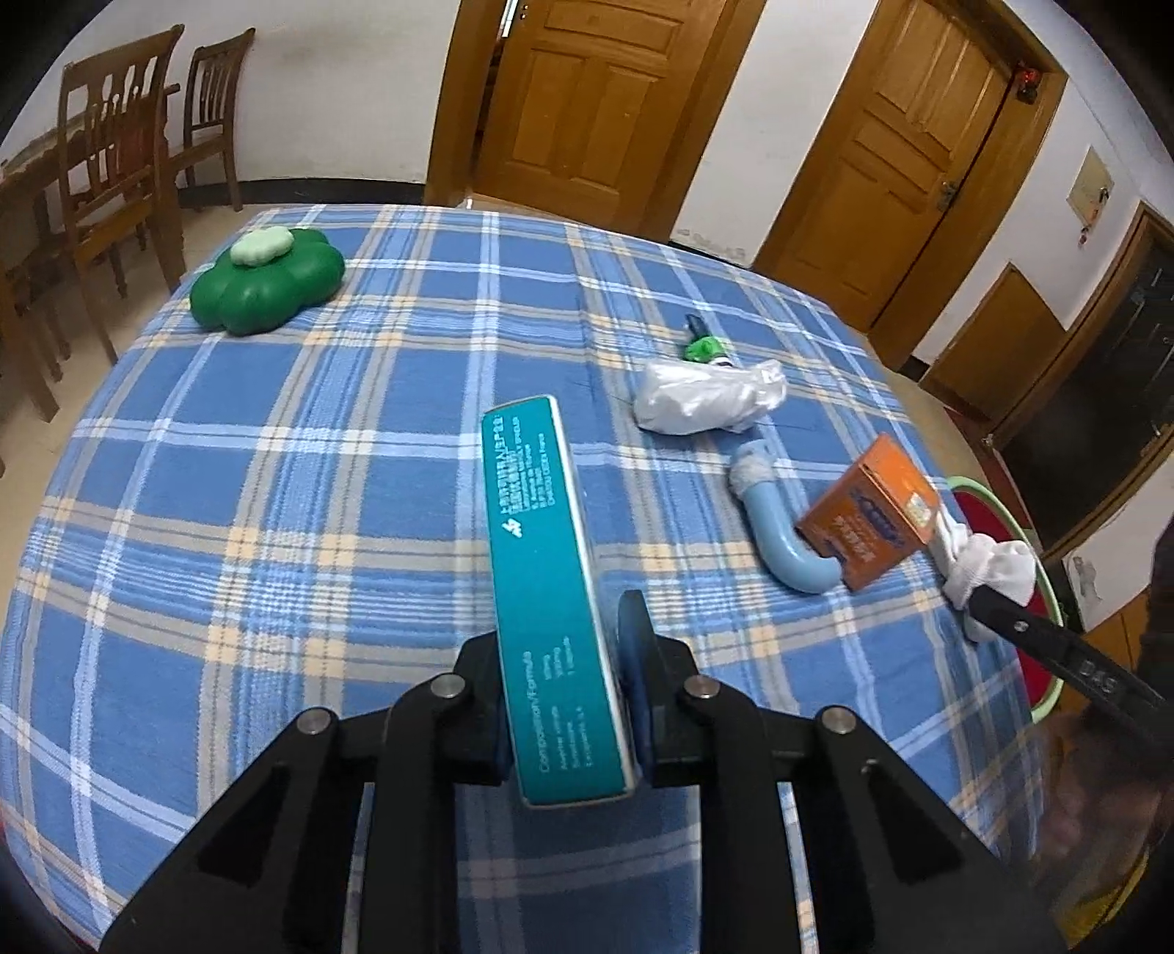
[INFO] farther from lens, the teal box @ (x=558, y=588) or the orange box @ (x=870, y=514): The orange box
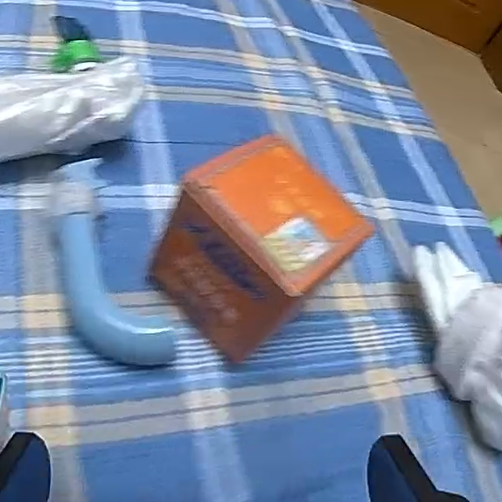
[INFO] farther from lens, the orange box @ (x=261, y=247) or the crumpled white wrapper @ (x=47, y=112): The crumpled white wrapper
